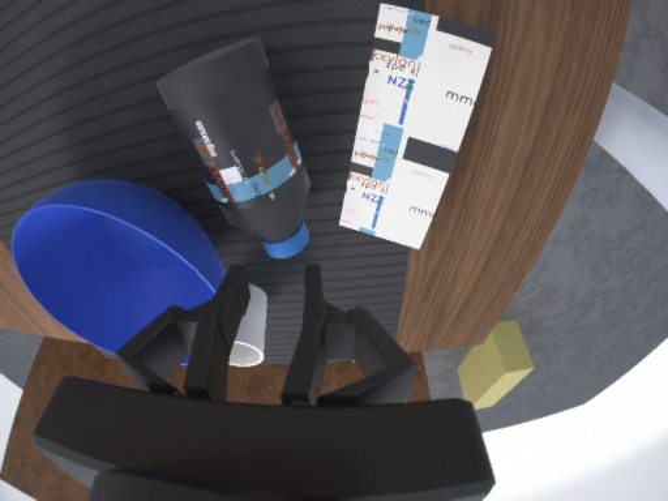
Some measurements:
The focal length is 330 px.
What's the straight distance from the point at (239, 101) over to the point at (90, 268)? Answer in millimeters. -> Around 208 millimetres.
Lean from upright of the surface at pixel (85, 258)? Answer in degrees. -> Around 38 deg.
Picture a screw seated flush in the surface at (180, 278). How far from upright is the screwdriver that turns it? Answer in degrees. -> Around 45 deg.
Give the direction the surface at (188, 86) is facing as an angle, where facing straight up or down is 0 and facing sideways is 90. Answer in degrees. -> Around 5 deg.
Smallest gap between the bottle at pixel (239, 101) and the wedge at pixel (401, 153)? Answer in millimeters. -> Around 31 millimetres.
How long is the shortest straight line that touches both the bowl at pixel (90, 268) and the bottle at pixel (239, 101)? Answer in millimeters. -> Around 17 millimetres.
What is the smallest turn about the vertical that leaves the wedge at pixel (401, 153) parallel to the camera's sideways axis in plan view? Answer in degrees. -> Around 82 deg.
